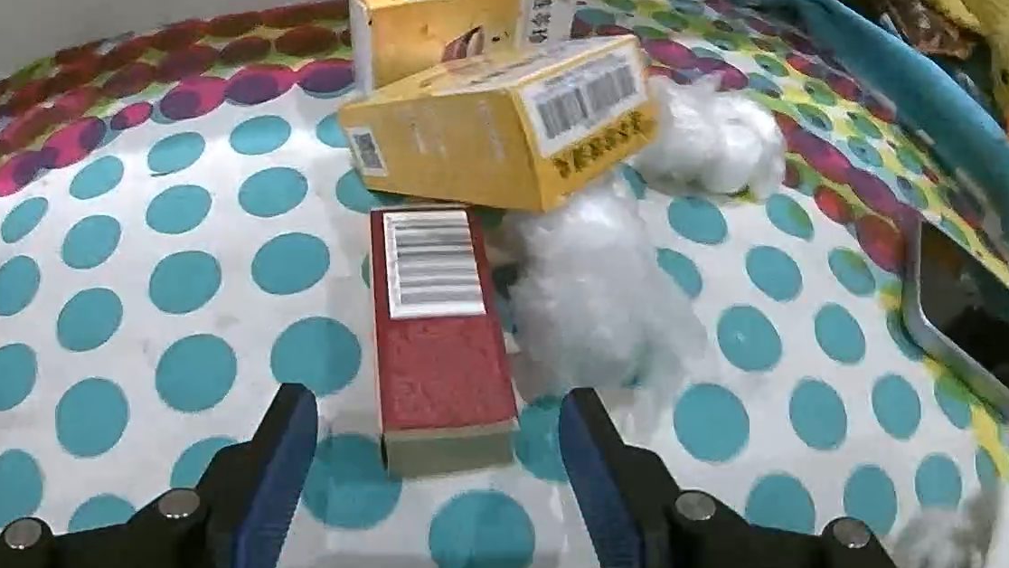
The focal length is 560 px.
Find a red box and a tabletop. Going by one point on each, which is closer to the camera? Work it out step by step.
Red box: at (438, 338), depth ≈ 11.8 cm
Tabletop: at (103, 311), depth ≈ 15.1 cm
Comparison: 11.8 < 15.1
Answer: red box
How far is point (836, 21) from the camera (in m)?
0.276
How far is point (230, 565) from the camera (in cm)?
6.5
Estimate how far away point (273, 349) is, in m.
0.148
